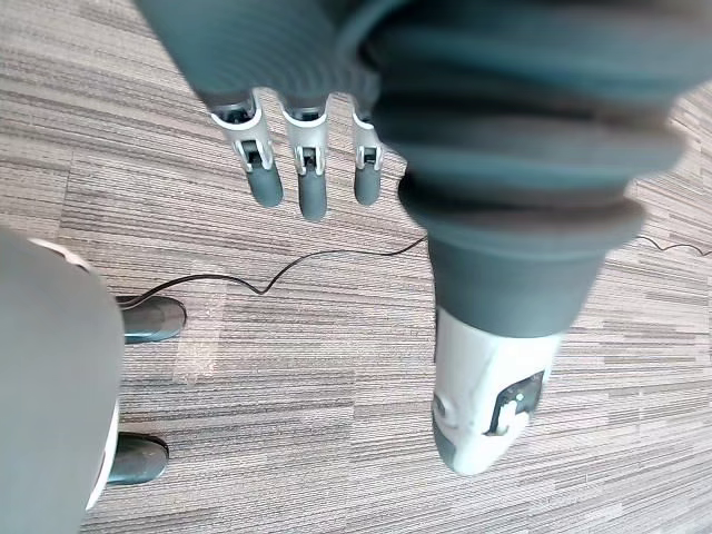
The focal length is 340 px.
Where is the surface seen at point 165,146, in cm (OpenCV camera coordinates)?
(-32.1, -20.7, 54.1)

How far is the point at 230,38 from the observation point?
6.4cm

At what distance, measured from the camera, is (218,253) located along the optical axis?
57.3 cm

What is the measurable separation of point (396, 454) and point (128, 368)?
0.519 metres

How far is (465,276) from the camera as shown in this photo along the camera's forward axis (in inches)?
2.54

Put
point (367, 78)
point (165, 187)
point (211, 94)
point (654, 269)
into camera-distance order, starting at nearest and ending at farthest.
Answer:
point (367, 78) → point (211, 94) → point (165, 187) → point (654, 269)

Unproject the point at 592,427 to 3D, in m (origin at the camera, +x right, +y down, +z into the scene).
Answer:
(0.657, 0.440, 0.973)

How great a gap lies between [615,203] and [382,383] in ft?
2.225

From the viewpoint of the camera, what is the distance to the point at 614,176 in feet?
0.170

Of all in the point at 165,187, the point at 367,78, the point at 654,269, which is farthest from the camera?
the point at 654,269

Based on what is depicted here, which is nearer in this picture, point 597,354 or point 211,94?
point 211,94

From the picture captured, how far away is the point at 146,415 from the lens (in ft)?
1.692

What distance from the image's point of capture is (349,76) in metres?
0.066

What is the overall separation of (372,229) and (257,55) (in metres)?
0.644

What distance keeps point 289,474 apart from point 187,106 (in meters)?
0.656

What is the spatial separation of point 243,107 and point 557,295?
112 millimetres

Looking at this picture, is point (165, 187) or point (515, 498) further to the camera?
point (515, 498)

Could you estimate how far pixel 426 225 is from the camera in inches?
2.50

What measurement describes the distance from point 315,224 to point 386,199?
0.173m

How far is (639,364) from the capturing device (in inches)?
43.30

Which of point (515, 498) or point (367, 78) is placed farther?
point (515, 498)

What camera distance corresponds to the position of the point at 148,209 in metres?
0.526

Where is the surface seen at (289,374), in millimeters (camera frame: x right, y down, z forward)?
(-138, 181, 616)
